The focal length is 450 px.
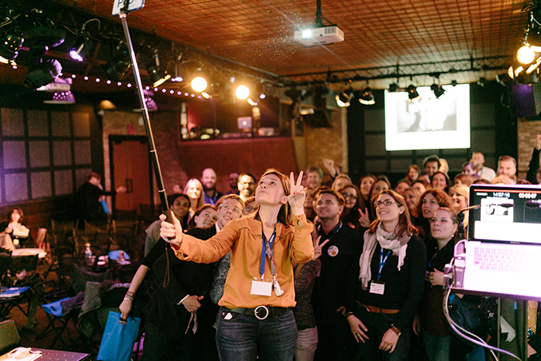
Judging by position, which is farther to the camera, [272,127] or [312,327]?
[272,127]

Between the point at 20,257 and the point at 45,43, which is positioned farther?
the point at 20,257

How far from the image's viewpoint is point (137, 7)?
1.58 m

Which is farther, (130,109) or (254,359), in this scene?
(130,109)

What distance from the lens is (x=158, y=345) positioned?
2.80 meters

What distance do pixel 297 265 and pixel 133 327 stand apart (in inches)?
48.1

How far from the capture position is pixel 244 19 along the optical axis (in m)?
5.03

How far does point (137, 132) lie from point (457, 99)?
7.43 m

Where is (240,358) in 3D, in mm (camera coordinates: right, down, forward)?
(-138, 828, 2101)

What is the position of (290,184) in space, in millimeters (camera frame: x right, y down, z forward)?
(98, 22, 2213)

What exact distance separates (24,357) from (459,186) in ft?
12.1

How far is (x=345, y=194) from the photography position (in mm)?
4338

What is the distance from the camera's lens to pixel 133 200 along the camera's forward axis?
11500 millimetres

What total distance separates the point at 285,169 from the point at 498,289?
969 cm

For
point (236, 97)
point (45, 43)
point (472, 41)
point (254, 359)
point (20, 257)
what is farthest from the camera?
point (236, 97)

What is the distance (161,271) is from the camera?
279 centimetres

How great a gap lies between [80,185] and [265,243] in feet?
27.5

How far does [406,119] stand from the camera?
9.63m

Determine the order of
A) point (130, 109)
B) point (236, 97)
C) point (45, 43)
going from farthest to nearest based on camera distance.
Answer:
point (130, 109) → point (236, 97) → point (45, 43)

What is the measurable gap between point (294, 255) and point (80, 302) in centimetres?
248

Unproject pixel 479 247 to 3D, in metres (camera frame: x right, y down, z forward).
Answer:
(0.92, 0.29, 1.98)

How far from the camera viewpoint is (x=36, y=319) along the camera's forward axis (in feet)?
15.8

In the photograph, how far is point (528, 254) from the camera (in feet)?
6.22
